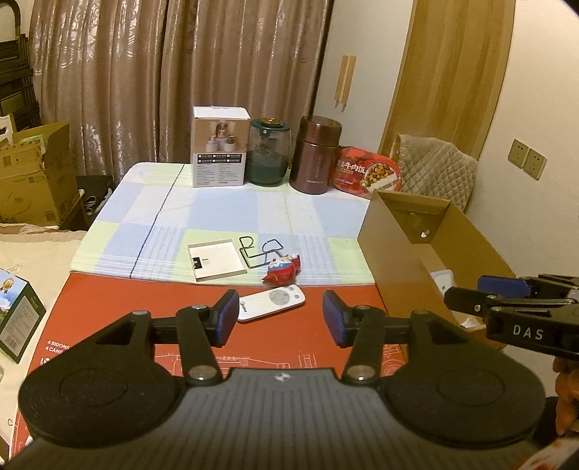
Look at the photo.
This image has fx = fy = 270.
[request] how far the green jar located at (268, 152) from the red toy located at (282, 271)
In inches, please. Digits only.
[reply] 13.9
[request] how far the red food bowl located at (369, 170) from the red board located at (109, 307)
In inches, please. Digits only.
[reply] 27.3
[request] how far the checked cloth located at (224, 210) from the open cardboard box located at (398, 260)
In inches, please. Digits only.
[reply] 15.0
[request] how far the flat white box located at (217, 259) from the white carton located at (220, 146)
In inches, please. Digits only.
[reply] 11.3
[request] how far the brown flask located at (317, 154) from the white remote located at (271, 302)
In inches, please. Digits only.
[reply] 16.1
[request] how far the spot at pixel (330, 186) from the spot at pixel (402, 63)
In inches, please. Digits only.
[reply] 17.8
